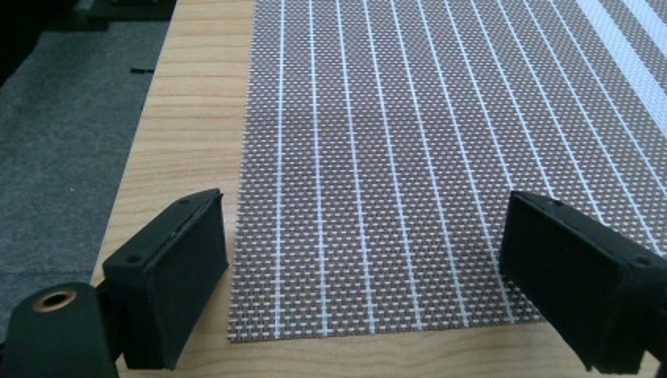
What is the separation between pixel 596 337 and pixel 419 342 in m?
0.040

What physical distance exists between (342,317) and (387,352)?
15 millimetres

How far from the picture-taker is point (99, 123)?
0.945 meters

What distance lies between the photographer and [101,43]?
1.102 metres

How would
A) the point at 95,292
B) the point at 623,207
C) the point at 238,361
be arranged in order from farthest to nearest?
the point at 623,207
the point at 238,361
the point at 95,292

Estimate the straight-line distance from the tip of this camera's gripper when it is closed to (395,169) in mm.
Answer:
18

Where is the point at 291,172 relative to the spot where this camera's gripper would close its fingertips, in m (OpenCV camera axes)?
(-0.024, -0.013, 0.002)

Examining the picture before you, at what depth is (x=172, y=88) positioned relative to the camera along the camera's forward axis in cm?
13.4

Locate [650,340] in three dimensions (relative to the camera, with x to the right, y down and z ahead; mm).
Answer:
(55, 27, 60)

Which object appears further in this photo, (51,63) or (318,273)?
(51,63)

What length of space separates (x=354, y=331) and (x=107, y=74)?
48.61 inches

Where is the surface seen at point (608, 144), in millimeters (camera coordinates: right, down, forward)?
(99, -16, 123)

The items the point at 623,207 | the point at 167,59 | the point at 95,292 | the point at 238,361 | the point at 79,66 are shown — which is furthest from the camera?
the point at 79,66

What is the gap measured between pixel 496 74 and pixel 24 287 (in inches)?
38.44

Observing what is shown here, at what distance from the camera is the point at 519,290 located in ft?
0.319

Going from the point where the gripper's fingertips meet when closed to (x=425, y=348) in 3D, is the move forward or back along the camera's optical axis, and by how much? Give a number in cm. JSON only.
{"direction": "back", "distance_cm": 2.4}

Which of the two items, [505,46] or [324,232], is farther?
[505,46]

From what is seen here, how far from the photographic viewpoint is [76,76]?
3.381 feet

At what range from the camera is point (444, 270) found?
0.328 feet

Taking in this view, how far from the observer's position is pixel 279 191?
112 mm

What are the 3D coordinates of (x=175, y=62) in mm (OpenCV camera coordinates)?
(-66, -53, 141)

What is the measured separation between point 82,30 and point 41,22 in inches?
4.12

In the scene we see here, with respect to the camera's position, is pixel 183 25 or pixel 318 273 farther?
pixel 183 25

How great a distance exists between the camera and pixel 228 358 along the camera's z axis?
88mm

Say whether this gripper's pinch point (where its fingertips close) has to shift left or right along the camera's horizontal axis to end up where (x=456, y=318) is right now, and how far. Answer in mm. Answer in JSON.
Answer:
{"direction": "right", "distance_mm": 24}

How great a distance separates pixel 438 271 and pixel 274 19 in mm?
127

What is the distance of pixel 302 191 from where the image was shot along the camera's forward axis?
0.112 m
